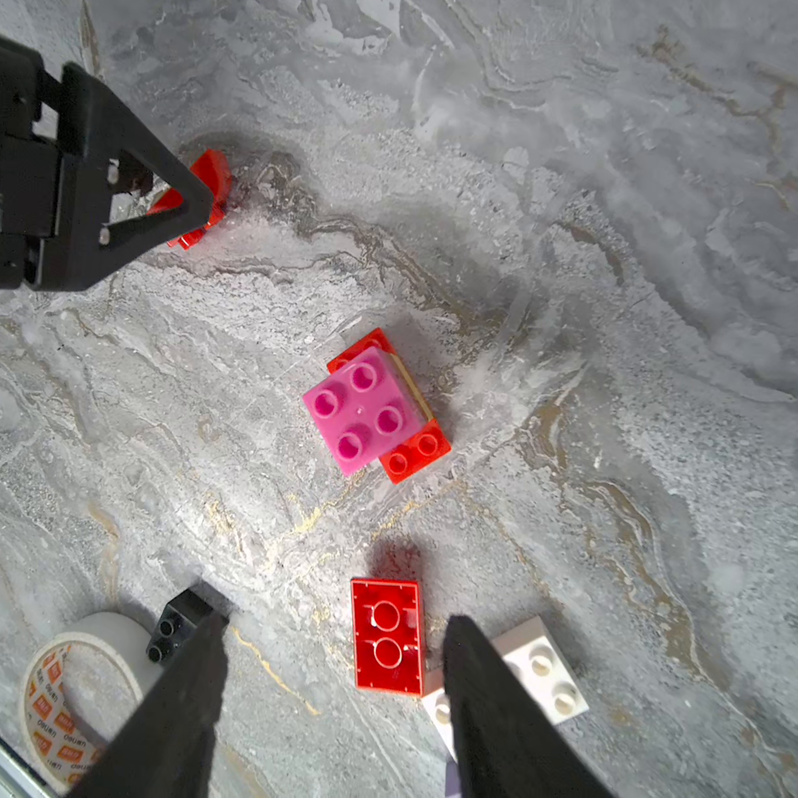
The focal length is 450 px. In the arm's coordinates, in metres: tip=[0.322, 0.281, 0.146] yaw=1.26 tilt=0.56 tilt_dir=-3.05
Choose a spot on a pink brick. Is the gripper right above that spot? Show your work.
Pink brick: at (360, 405)
Where the gripper would land: (406, 511)
Offset right in the image ~ -0.008 m
Offset up in the image ~ 0.049 m
Image right, in the arm's axes = (cos(yaw), sin(yaw)) = (cos(1.26), sin(1.26)) = (0.306, 0.952)
Image up, in the arm's axes = (-sin(yaw), cos(yaw)) = (-0.952, 0.306)
Move = offset right * image right + offset up * image up = -0.008 * (0.306, 0.952) + 0.049 * (-0.952, 0.306) = (-0.049, 0.007) m
Target = tip + move = (0.322, 0.281) + (-0.049, 0.007) = (0.273, 0.288) m
Length of the move = sqrt((-0.049)**2 + 0.007**2) = 0.049 m
Lined up (within 0.02 m)? 0.049 >= 0.02, so no
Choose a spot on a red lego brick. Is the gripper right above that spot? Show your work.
Red lego brick: at (387, 602)
Where the gripper would land: (406, 511)
Offset right in the image ~ -0.006 m
Offset up in the image ~ -0.036 m
Image right, in the arm's axes = (cos(yaw), sin(yaw)) = (cos(1.26), sin(1.26)) = (0.306, 0.952)
Image up, in the arm's axes = (-sin(yaw), cos(yaw)) = (-0.952, 0.306)
Move = offset right * image right + offset up * image up = -0.006 * (0.306, 0.952) + (-0.036) * (-0.952, 0.306) = (0.032, -0.017) m
Target = tip + move = (0.322, 0.281) + (0.032, -0.017) = (0.354, 0.264) m
Length of the move = sqrt(0.032**2 + (-0.017)**2) = 0.036 m
Lined up (within 0.02 m)? 0.036 >= 0.02, so no
